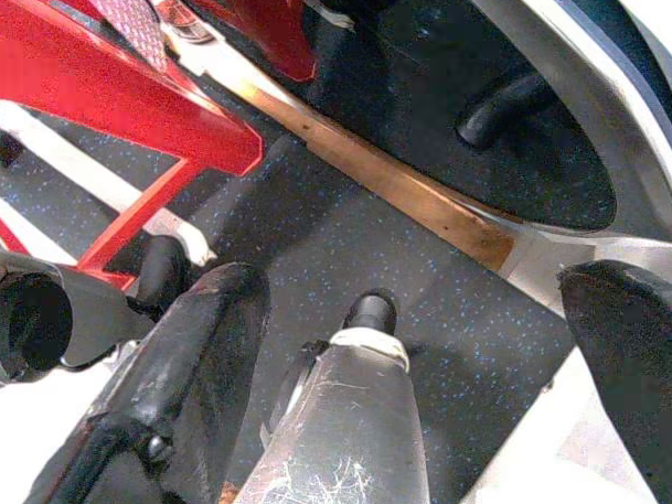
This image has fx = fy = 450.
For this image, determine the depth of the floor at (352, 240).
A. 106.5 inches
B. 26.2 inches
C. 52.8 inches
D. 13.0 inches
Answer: B
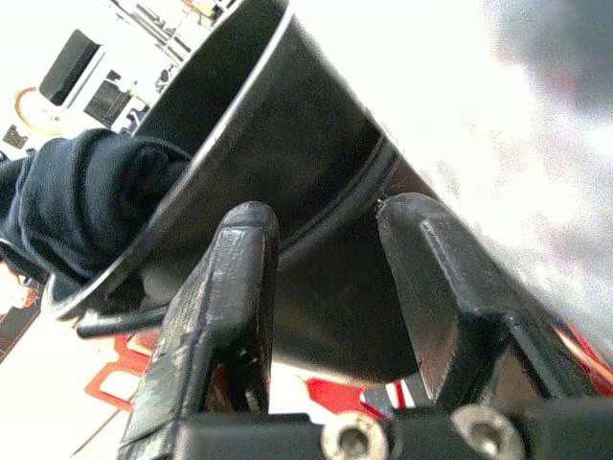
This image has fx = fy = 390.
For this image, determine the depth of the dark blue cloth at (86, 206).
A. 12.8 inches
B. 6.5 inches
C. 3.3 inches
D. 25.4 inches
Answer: B
